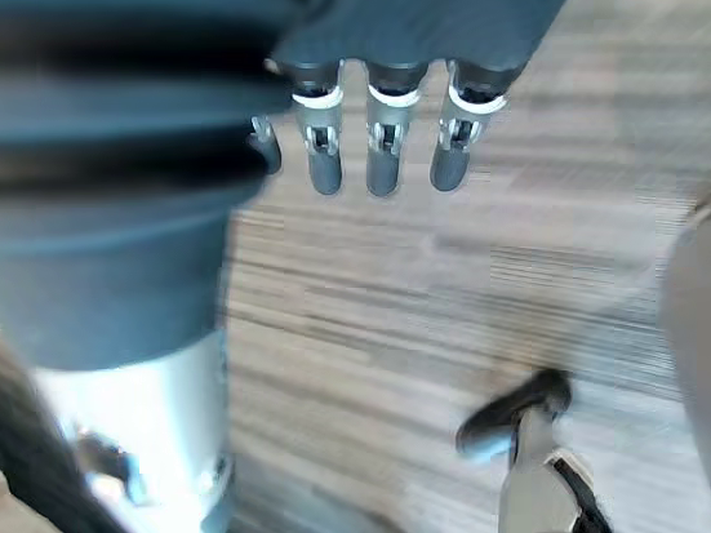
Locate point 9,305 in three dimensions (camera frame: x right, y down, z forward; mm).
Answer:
(-55, 6, 61)

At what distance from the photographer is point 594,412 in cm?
54.5

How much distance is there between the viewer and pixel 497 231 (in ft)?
1.729

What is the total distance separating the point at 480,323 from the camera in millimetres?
580

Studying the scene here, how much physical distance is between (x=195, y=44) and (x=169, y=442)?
3.14 inches

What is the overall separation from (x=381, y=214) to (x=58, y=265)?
54.2 centimetres

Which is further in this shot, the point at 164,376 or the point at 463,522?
the point at 463,522

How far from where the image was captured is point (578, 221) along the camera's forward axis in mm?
481

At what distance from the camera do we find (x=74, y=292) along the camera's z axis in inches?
2.51

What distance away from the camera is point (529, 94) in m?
0.462

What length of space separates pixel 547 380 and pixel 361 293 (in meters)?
0.304

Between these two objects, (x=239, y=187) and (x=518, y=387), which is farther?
(x=518, y=387)

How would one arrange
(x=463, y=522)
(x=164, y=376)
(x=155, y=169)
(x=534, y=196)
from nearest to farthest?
(x=155, y=169)
(x=164, y=376)
(x=534, y=196)
(x=463, y=522)

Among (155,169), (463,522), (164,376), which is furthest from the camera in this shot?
(463,522)

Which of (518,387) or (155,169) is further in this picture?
(518,387)

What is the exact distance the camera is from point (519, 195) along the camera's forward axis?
1.643ft

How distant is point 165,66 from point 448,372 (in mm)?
637

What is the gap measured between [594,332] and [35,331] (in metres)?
0.586

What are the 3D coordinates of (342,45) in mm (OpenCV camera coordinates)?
(-2, -39, 71)

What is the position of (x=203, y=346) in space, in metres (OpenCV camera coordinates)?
(-0.033, 0.017, 0.084)

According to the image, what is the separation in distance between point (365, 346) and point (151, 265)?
25.00 inches

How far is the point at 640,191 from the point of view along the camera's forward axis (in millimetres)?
442

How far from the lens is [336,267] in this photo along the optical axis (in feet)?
2.141
